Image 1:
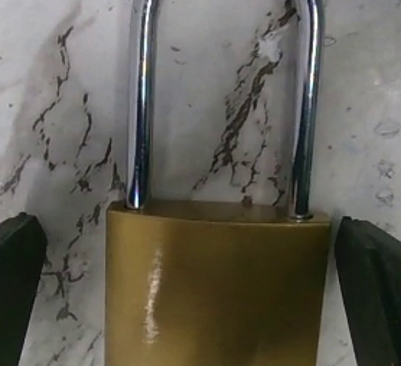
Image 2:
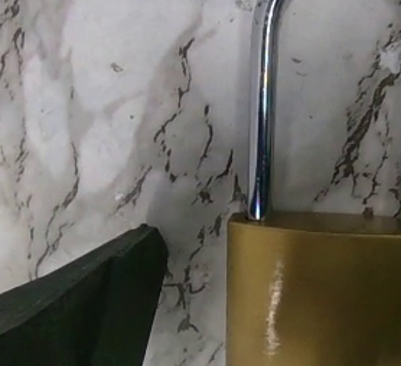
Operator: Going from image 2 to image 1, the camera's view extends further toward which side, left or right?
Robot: right
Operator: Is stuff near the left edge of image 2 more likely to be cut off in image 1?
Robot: yes
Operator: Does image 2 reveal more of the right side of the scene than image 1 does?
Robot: no
